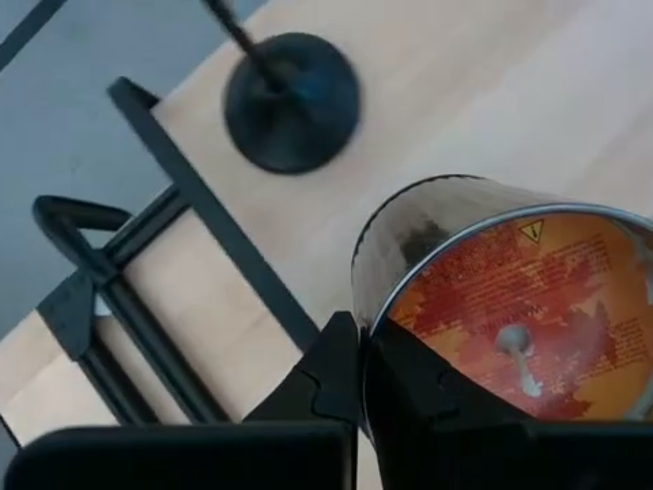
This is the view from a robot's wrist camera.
> How far away does pixel (487, 266) sit from the point where this was shot? (Unit: cm) Reply in plain English.
The range from the camera to pixel (487, 266) is 12.8 cm.
> whats closer to the camera the jar seen at (566, 313) or pixel (290, 76)
Reply in plain English.
Comparing the jar seen at (566, 313) with pixel (290, 76), the nearer to the camera is the jar seen at (566, 313).
> Pixel (67, 364) vs pixel (246, 222): is the first one nearer the camera? Yes or no?
No.
> Can you tell how far pixel (99, 317) is from the camera? (Unit: cm) Reply in plain English.
Pixel (99, 317) is at a depth of 37.9 cm.
> What's the camera depth reading for pixel (256, 365)? (Unit: cm) Reply in plain English.
From where the picture was taken, pixel (256, 365) is about 36.7 cm away.
> Let me know the depth of pixel (231, 330). (Unit: cm) Reply in plain English.
The estimated depth of pixel (231, 330) from the camera is 37.1 cm.
> I want to know how far pixel (246, 222) is from pixel (290, 76). (Unit: cm) Reply in plain English.
Going straight from pixel (246, 222) to pixel (290, 76) covers 7.2 cm.
